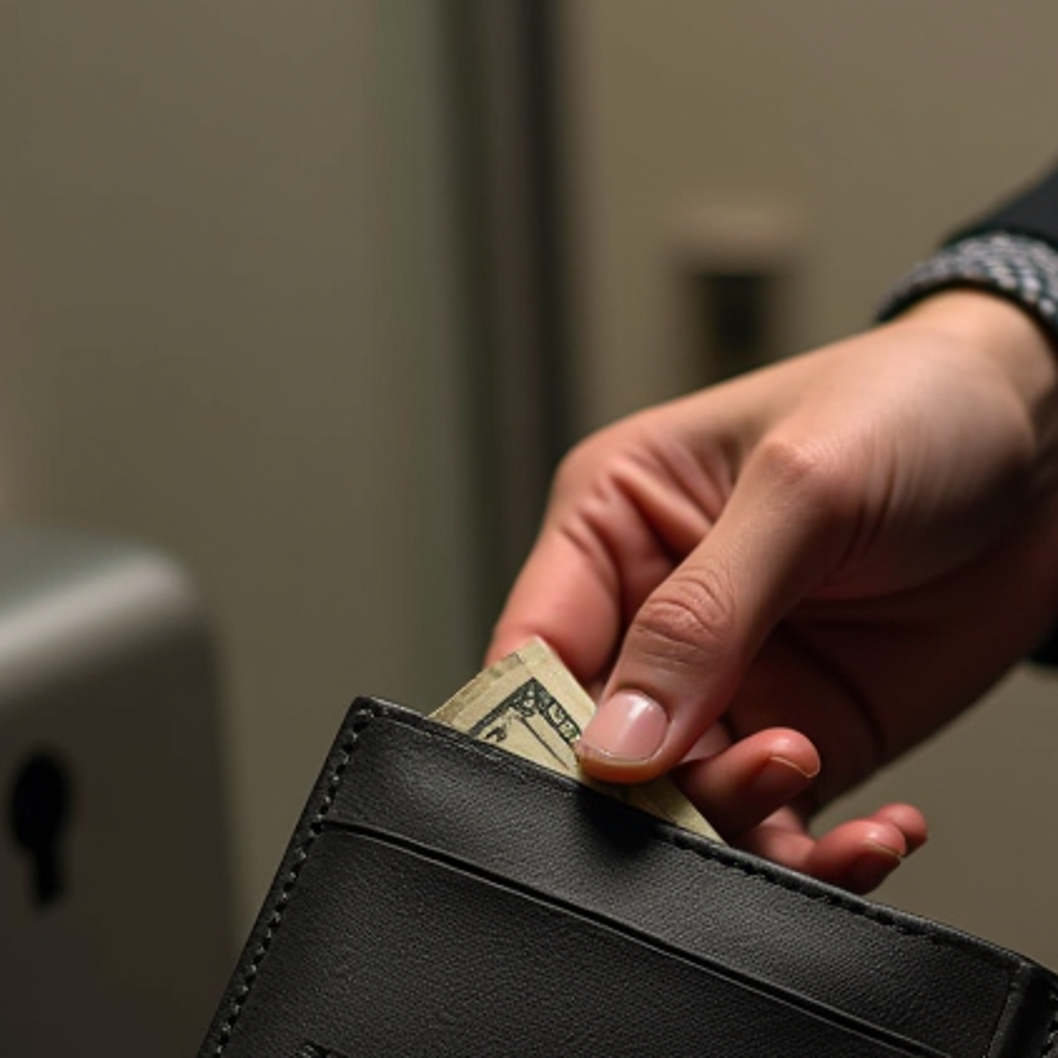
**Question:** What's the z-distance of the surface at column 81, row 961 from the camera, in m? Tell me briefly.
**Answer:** Around 0.666 meters.

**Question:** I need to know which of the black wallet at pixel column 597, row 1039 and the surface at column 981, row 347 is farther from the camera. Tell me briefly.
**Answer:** The surface at column 981, row 347.

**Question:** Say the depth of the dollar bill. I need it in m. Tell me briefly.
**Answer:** Looks like 0.578 meters.

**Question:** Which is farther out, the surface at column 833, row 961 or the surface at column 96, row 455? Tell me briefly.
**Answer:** I'd go with the surface at column 96, row 455.

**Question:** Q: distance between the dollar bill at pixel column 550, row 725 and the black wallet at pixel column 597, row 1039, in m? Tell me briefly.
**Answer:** Close to 0.057 meters.

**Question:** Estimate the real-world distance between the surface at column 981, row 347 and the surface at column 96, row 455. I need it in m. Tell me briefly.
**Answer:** ~0.165 meters

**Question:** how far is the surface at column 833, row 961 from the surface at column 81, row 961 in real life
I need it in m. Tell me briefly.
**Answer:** ~0.177 meters

